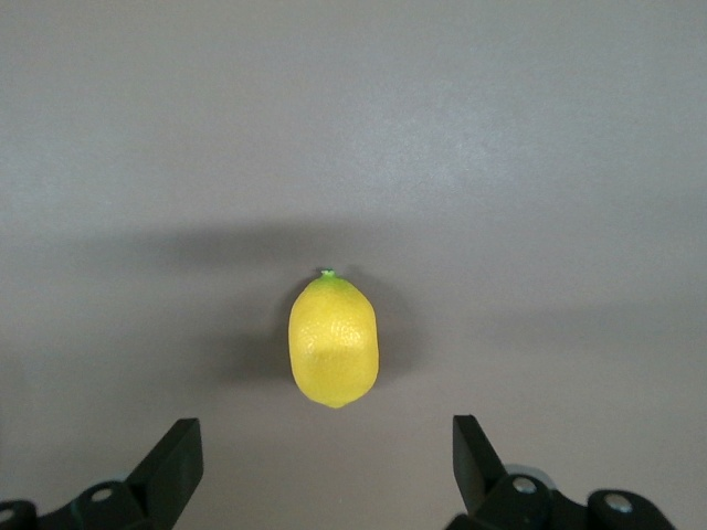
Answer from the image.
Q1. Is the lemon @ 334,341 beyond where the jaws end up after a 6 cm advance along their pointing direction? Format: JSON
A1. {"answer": true}

